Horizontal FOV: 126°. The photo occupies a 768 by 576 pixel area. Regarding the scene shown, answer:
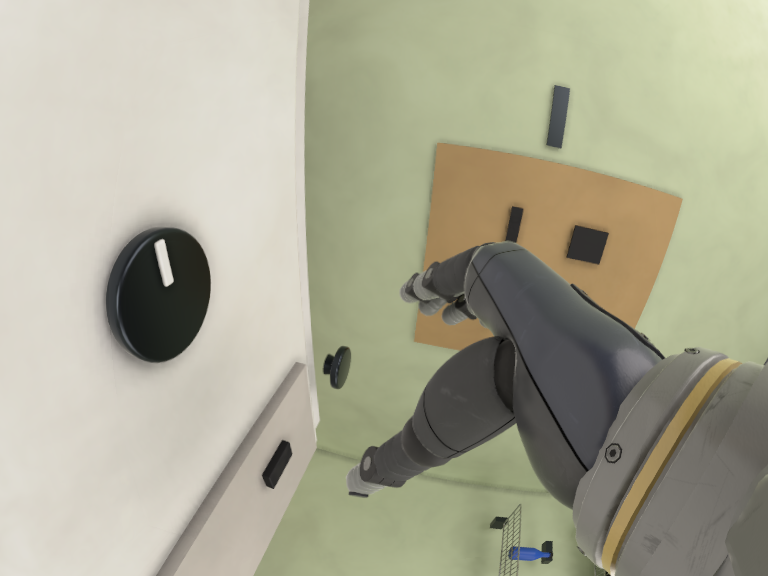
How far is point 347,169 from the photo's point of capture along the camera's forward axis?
1177 mm

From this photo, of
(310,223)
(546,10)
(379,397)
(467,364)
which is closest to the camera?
(467,364)

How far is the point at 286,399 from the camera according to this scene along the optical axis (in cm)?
40.6

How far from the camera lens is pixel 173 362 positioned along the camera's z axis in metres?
0.224

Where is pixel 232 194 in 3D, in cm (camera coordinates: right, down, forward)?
(-12.5, -7.7, 26.4)

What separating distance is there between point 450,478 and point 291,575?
1.098 m

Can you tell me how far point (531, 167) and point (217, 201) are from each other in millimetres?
1018

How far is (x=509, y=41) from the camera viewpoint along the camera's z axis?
83.7cm

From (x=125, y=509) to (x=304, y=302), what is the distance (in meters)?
0.371

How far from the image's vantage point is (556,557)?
4.586 feet

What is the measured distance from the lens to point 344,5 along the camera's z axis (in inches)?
34.99

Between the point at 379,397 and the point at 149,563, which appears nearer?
the point at 149,563

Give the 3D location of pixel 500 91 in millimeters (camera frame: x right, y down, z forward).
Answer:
(361, -608, 925)

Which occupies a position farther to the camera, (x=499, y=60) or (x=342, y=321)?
(x=342, y=321)

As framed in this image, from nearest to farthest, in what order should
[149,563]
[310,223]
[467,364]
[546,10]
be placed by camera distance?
[467,364], [149,563], [546,10], [310,223]

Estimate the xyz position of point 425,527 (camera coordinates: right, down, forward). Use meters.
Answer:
(0.232, 1.340, 1.634)

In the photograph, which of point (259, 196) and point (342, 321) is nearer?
point (259, 196)

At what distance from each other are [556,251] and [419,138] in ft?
1.984

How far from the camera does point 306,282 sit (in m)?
0.499

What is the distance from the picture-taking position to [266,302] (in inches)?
13.98

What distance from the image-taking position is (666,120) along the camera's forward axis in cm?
79.0

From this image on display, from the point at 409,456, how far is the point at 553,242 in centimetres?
115.8

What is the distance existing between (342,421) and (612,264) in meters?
1.558
